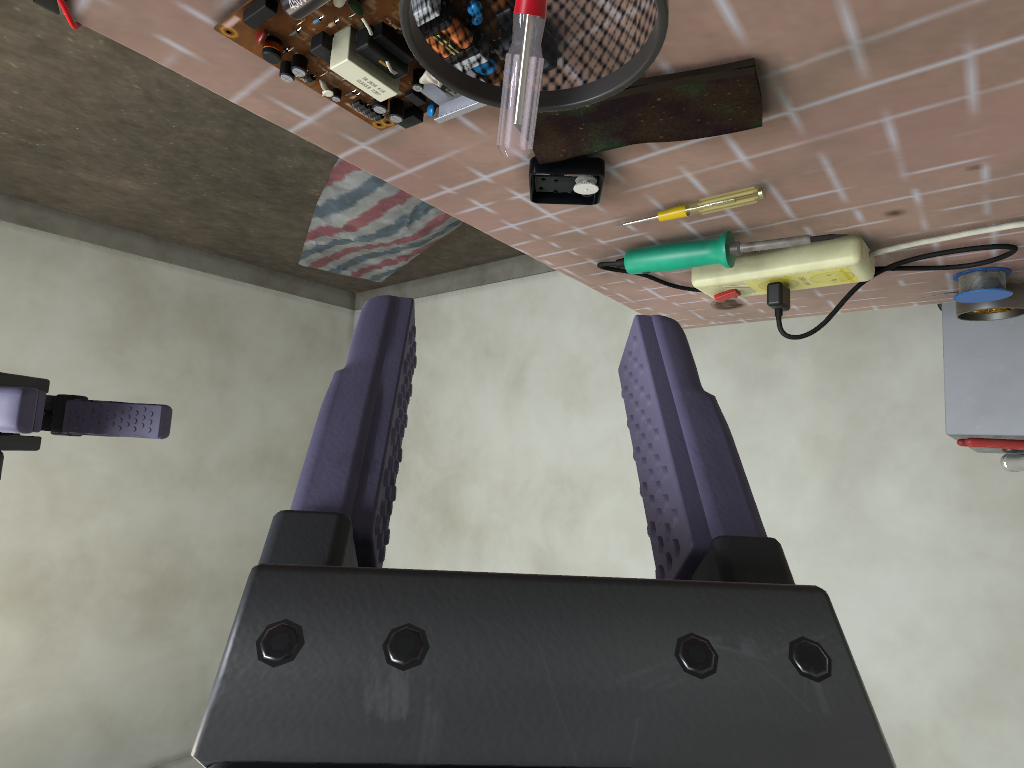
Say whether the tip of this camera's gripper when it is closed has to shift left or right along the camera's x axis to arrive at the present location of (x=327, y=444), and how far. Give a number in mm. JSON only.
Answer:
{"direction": "left", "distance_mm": 31}

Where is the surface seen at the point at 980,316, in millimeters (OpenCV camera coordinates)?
(583, -84, 740)

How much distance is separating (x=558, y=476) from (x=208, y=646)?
2057mm

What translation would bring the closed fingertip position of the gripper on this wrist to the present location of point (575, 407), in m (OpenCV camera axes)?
(0.275, 0.113, 2.469)

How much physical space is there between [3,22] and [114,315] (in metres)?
1.61

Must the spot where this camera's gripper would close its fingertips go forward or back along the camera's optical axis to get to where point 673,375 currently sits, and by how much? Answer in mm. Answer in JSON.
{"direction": "back", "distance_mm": 18}

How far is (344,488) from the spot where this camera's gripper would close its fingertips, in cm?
5.7

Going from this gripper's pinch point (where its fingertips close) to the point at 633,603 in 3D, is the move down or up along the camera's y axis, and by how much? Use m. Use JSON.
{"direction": "down", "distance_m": 0.036}

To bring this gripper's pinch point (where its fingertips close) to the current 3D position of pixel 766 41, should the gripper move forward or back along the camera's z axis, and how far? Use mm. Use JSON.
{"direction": "forward", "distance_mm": 190}

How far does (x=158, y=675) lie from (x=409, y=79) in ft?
11.21

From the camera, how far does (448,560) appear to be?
9.801ft

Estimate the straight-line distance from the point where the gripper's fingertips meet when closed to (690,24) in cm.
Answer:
26.8

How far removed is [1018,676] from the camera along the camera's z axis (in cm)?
156.8

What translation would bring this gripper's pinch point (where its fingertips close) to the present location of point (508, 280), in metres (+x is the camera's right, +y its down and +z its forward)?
(-0.020, -0.504, 2.827)

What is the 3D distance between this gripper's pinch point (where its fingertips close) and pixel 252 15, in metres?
0.28

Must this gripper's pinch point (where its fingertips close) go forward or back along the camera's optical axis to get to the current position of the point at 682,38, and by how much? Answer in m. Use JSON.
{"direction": "forward", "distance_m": 0.191}

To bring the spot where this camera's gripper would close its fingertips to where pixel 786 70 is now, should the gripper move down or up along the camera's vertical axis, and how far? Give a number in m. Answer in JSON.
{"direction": "up", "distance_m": 0.170}

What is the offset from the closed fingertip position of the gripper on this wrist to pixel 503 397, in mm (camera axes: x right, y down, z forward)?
(-43, 76, 2752)

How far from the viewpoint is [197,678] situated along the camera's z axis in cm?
301.9

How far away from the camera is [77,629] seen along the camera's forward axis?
2.65 m
